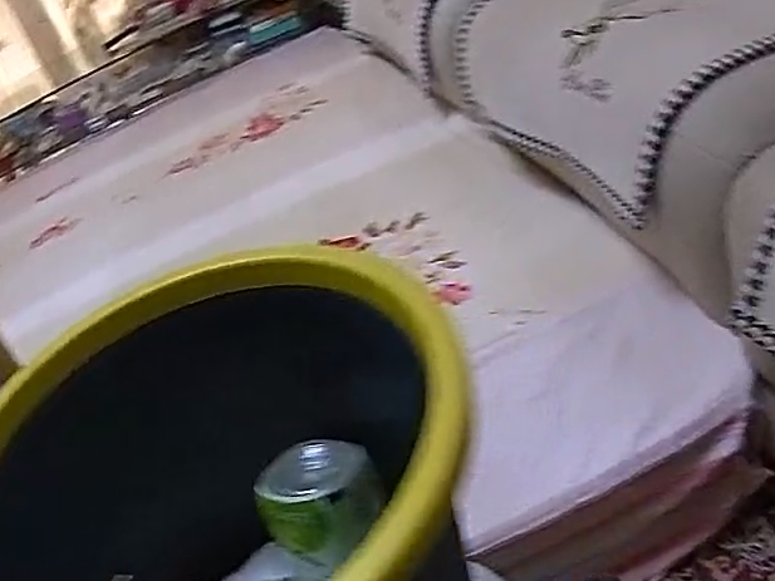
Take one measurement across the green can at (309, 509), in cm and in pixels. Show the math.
Real size ~ 6.3 cm
Opposite edges: (284, 548), (353, 444)
Size in pixels = sqrt((353 - 284)**2 + (548 - 444)**2) = 125 px
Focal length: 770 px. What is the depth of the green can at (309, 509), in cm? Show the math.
Distance = focal length * real size / size in pixels = 770 * 6.3 / 125 = 38.8 cm
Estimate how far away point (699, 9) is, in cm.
85.2
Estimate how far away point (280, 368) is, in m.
0.382
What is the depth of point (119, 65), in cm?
233.6
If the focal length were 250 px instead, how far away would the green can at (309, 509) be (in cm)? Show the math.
Distance = focal length * real size / size in pixels = 250 * 6.3 / 125 = 12.6 cm
